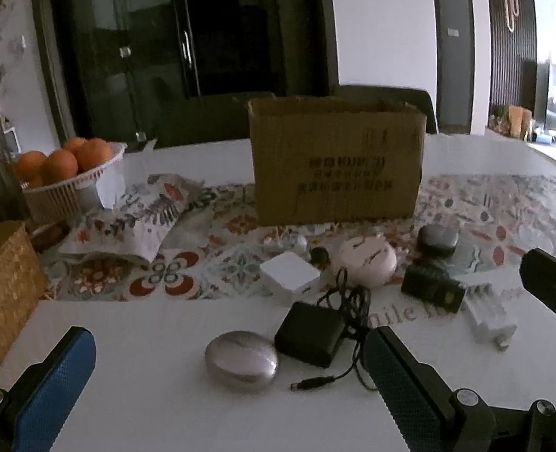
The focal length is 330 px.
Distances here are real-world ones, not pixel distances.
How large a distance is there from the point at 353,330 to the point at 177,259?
0.233 meters

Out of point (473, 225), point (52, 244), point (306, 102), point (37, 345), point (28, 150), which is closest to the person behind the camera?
point (37, 345)

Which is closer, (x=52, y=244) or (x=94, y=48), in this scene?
(x=52, y=244)

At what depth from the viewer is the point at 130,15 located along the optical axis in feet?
4.362

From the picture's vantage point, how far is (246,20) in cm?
149.5

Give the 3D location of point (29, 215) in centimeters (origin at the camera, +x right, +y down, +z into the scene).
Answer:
(-40.9, -2.1, 42.7)

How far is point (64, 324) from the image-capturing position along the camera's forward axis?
0.289 metres

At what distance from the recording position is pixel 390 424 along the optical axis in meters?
0.204

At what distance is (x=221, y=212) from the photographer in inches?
19.33

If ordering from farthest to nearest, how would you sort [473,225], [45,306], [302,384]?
[473,225] → [45,306] → [302,384]

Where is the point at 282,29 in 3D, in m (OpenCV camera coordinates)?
(0.059, -1.067, 1.555)

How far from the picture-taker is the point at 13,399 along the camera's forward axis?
0.171ft

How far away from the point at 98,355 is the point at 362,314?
24.9cm

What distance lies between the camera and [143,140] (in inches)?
67.26

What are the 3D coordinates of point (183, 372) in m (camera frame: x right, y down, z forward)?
(-0.078, 0.125, 0.251)

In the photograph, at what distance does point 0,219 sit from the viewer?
14.30 inches

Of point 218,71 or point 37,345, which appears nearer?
point 37,345

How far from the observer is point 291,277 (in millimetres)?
323

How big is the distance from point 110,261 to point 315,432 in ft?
1.086

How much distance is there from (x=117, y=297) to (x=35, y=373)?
292 mm

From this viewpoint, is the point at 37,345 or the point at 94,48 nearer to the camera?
the point at 37,345

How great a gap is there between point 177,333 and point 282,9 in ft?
5.783

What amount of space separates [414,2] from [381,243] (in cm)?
167.5
